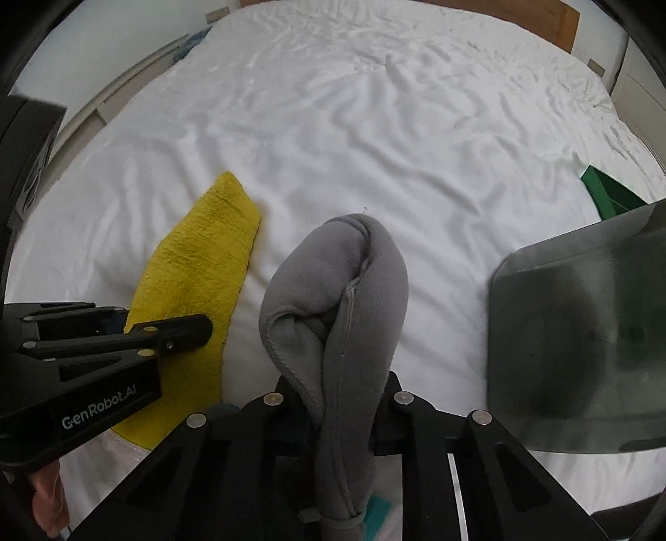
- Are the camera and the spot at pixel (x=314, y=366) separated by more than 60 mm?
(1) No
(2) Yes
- (2)
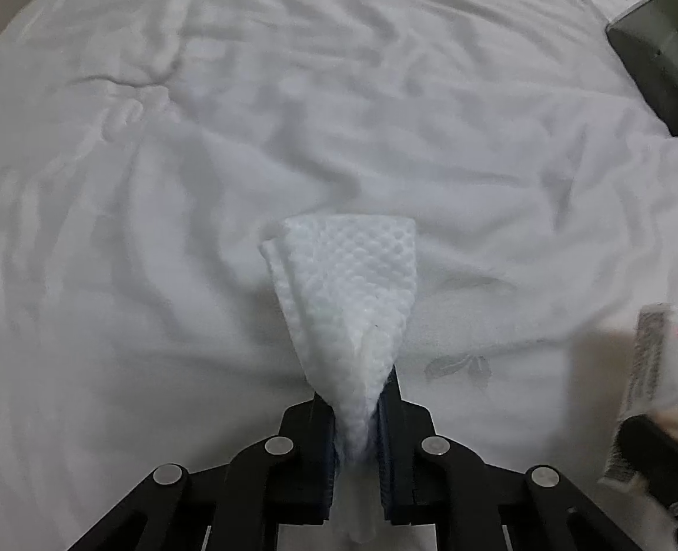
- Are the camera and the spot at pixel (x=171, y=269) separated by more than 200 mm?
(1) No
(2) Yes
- (1)
